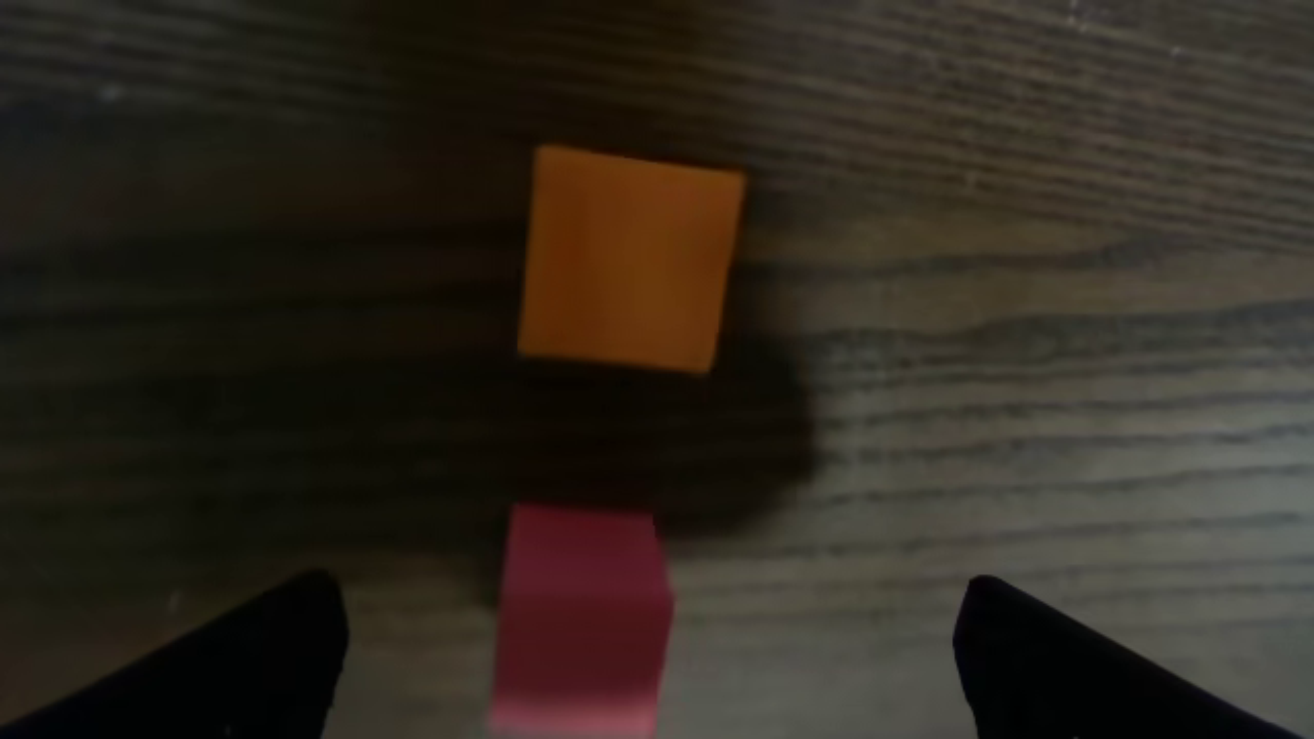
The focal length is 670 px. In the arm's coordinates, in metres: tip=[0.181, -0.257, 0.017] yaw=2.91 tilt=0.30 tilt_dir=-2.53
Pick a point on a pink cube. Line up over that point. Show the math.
Pink cube: at (582, 614)
Spot straight below the gripper: (644, 617)
Error right in the picture ≈ -0.009 m
Error up in the picture ≈ 0.002 m
Picture right, in the arm's axes = (cos(yaw), sin(yaw)) = (cos(2.91), sin(2.91)) = (-0.973, 0.230)
Picture up, in the arm's axes = (-sin(yaw), cos(yaw)) = (-0.230, -0.973)
Move = error right * picture right + error up * picture up = -0.009 * (-0.973, 0.230) + 0.002 * (-0.230, -0.973) = (0.008, -0.004) m
New position = tip + move = (0.181, -0.257) + (0.008, -0.004) = (0.189, -0.261) m
Distance to move = sqrt(0.008^2 + (-0.004)^2) = 0.009 m
Already lined up (within 0.02 m)? 0.009 < 0.02, so yes
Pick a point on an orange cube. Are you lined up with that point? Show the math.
Orange cube: at (625, 259)
Spot straight below the gripper: (644, 617)
Error right in the picture ≈ -0.002 m
Error up in the picture ≈ 0.051 m
Picture right, in the arm's axes = (cos(yaw), sin(yaw)) = (cos(2.91), sin(2.91)) = (-0.973, 0.230)
Picture up, in the arm's axes = (-sin(yaw), cos(yaw)) = (-0.230, -0.973)
Move = error right * picture right + error up * picture up = -0.002 * (-0.973, 0.230) + 0.051 * (-0.230, -0.973) = (-0.010, -0.050) m
New position = tip + move = (0.181, -0.257) + (-0.010, -0.050) = (0.171, -0.307) m
Distance to move = sqrt((-0.010)^2 + (-0.050)^2) = 0.051 m
Lined up (within 0.02 m)? 0.051 >= 0.02, so no
